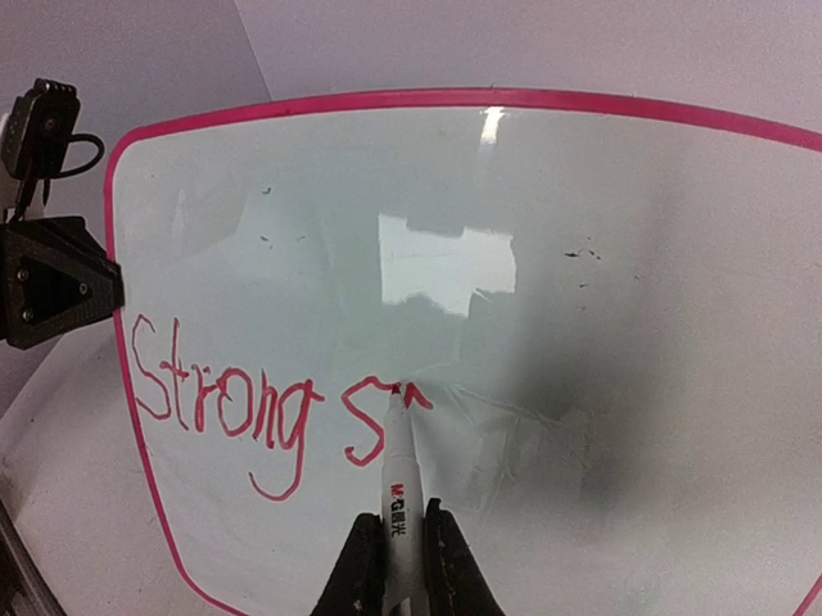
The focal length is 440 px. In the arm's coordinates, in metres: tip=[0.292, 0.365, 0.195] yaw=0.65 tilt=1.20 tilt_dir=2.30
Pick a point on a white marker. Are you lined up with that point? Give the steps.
White marker: pixel (403, 512)
Where the gripper would land if lowered vertically: (470, 593)
Error right in the picture ≈ 0.000 m
Error up in the picture ≈ 0.001 m
Picture right, in the arm's axes = (cos(yaw), sin(yaw)) = (cos(0.65), sin(0.65)) = (0.796, 0.605)
Picture up, in the arm's axes = (-sin(yaw), cos(yaw)) = (-0.605, 0.796)
Move = error right × picture right + error up × picture up = 0.000 × (0.796, 0.605) + 0.001 × (-0.605, 0.796) = (-0.001, 0.001) m
New position = tip + move = (0.292, 0.365) + (-0.001, 0.001) = (0.291, 0.366) m
Distance to move = √((-0.001)² + 0.001²) = 0.001 m
Lined up (within 0.02 m)? 0.001 < 0.02, so yes
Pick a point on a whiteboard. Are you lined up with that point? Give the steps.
Whiteboard: pixel (586, 270)
Where the gripper would land if lowered vertically: (470, 593)
Error right in the picture ≈ 0.056 m
Error up in the picture ≈ 0.068 m
Picture right, in the arm's axes = (cos(yaw), sin(yaw)) = (cos(0.65), sin(0.65)) = (0.796, 0.605)
Picture up, in the arm's axes = (-sin(yaw), cos(yaw)) = (-0.605, 0.796)
Move = error right × picture right + error up × picture up = 0.056 × (0.796, 0.605) + 0.068 × (-0.605, 0.796) = (0.003, 0.088) m
New position = tip + move = (0.292, 0.365) + (0.003, 0.088) = (0.295, 0.453) m
Distance to move = √(0.003² + 0.088²) = 0.088 m
Lined up (within 0.02 m)? 0.088 ≥ 0.02, so no
